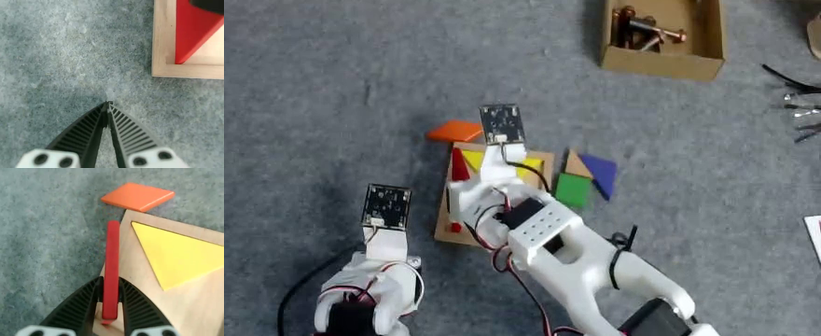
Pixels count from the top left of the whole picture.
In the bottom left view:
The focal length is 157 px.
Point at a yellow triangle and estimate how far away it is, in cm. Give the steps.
Location: (175, 256)
Edge pixels: (165, 289), (180, 234)
Size in the image = √((180 - 165)² + (289 - 234)²) = 57 px
Real size ≈ 4.8 cm
Distance from the camera = focal length · real size / size in the image = 157 · 4.8 / 57 = 13.2 cm
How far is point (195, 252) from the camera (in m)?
0.13
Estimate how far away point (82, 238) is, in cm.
17.8
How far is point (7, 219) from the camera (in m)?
0.23
